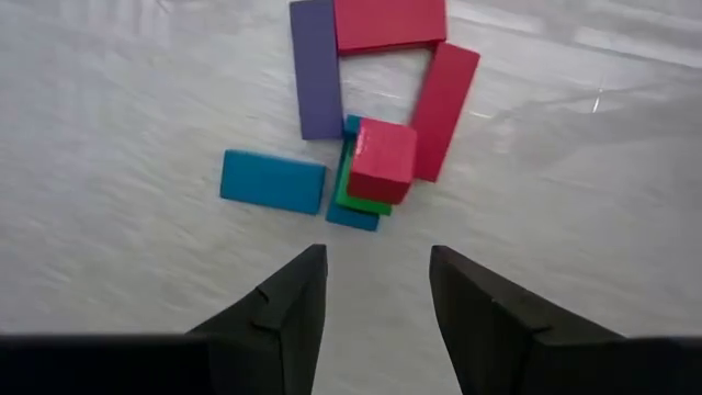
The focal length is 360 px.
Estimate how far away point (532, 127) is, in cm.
21.5
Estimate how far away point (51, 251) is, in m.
0.245
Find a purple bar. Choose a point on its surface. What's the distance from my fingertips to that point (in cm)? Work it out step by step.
Where the fingertips would meet: at (386, 258), depth: about 10.9 cm
Purple bar: at (316, 68), depth: about 19.9 cm
Ahead = object depth - fingertip depth = 19.9 - 10.9 = 9.0 cm
Right of the fingertips: about -3.0 cm
Down from the fingertips: about -9.0 cm
Total distance = sqrt(ahead^2 + right^2 + down^2) = sqrt(9.0^2 + (-3.0)^2 + (-9.0)^2) = 13.1 cm
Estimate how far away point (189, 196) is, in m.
0.233
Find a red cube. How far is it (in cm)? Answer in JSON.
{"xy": [383, 160], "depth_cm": 16.7}
